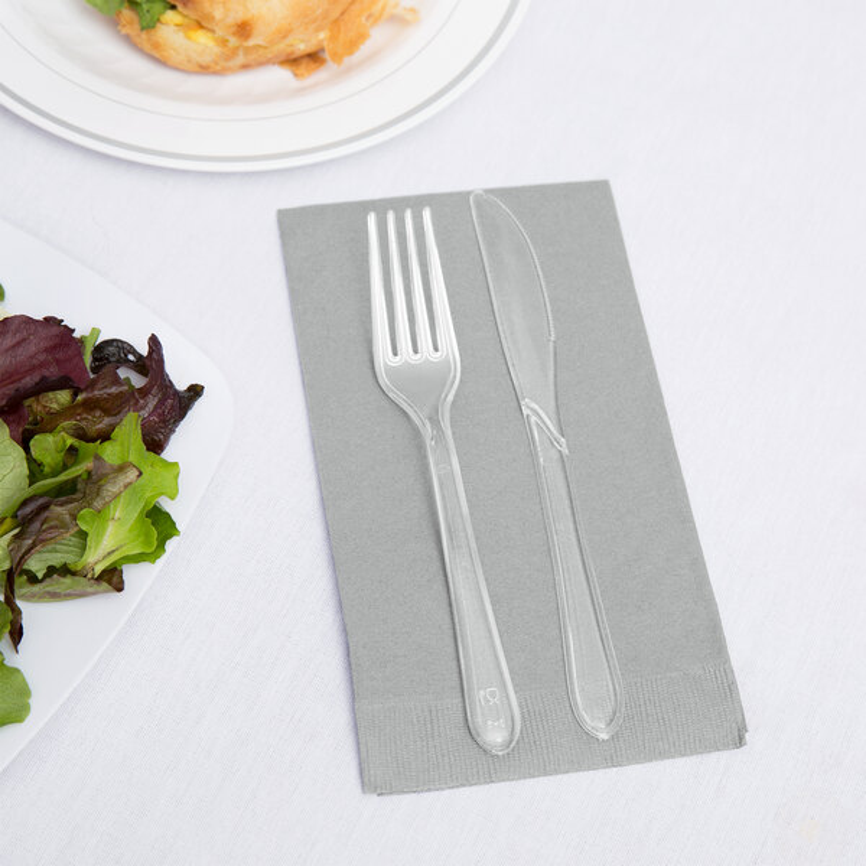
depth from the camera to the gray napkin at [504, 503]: 0.508 meters.
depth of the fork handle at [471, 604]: 0.489 meters.
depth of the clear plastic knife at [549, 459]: 0.516 meters.
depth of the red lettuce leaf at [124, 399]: 0.484 meters.
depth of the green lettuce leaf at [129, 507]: 0.458 meters.
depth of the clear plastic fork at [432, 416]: 0.516 meters.
